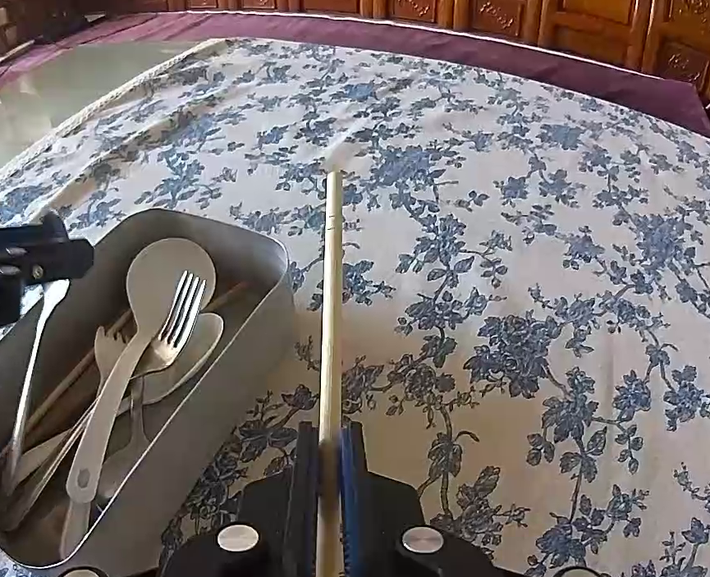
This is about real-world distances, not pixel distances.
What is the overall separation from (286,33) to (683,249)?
1075mm

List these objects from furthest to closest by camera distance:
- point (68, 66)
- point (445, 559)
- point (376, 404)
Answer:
point (68, 66), point (376, 404), point (445, 559)

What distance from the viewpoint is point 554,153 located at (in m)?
0.46

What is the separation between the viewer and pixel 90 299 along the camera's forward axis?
28.2cm

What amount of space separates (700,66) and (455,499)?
1.25m

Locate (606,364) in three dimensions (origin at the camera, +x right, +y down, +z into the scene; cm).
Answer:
(15.6, 4.5, 28.3)

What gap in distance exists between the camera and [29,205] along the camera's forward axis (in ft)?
1.37

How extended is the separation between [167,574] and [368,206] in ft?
1.13

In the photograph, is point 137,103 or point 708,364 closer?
point 708,364

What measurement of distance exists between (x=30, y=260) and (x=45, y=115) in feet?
1.84

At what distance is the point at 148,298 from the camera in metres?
0.28

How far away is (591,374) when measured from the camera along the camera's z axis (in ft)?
0.91

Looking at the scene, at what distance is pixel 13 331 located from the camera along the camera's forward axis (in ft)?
0.76

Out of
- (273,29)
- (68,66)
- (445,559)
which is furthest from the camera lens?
(273,29)

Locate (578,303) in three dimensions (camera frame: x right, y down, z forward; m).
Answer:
(0.151, 0.009, 0.319)

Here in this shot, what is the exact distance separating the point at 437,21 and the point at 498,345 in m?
1.17

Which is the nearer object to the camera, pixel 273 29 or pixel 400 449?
pixel 400 449

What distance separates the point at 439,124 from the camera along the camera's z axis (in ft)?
1.64

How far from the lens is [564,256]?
351 mm

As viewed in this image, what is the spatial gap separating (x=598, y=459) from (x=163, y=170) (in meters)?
0.42

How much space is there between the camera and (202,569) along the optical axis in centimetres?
6.7

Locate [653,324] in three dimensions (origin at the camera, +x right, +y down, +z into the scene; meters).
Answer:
(0.206, 0.022, 0.305)

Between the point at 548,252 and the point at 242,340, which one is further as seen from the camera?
the point at 548,252
